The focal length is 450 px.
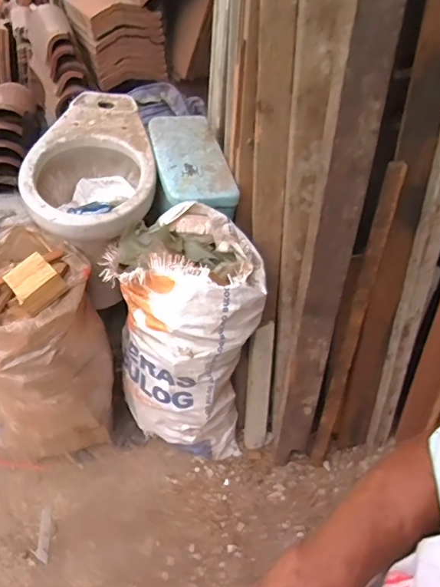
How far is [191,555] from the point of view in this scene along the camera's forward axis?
3.997 feet

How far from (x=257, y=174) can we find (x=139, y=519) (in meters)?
1.02

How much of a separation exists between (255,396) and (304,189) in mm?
638

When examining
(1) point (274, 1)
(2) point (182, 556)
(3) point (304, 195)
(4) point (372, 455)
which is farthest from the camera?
(4) point (372, 455)

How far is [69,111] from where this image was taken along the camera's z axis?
1.30m

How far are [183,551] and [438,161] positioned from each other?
1.18 metres

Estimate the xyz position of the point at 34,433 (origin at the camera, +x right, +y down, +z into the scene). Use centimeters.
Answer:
(-51.2, 38.6, 118.6)

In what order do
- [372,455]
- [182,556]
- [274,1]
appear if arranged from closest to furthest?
1. [274,1]
2. [182,556]
3. [372,455]

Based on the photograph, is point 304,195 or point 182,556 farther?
point 182,556

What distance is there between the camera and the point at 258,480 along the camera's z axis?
137.2cm

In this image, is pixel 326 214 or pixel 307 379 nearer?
pixel 326 214

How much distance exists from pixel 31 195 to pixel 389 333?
3.225 feet

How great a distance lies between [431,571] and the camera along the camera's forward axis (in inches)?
10.81

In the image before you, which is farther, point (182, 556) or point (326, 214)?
point (182, 556)

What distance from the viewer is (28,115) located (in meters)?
1.78

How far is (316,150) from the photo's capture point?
1001 millimetres

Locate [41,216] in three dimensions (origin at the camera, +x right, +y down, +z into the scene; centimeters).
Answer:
(-41.9, -17.8, 103.5)

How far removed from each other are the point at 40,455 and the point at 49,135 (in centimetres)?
90.1

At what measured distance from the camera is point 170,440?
1.37 metres

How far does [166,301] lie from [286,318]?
0.36 m

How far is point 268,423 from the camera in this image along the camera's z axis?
143.7 cm

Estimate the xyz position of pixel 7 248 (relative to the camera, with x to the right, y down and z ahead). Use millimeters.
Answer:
(-562, -119, 1158)

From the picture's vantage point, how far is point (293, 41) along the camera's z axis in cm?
94.6
